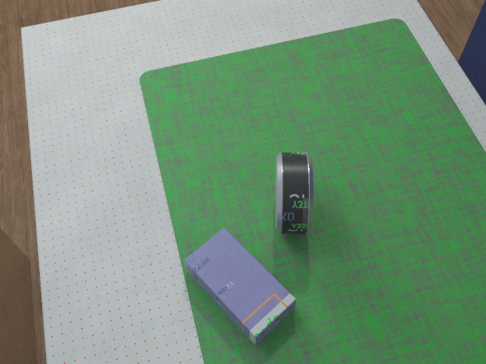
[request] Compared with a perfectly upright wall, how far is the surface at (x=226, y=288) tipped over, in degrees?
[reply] 90 degrees
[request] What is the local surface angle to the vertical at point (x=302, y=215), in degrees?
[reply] 29 degrees
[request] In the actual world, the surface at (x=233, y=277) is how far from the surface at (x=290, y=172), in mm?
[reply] 117 millimeters
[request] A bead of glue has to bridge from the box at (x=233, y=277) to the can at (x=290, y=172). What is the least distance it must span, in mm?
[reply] 37 millimeters
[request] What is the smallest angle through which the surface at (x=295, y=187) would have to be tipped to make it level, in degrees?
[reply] 23 degrees
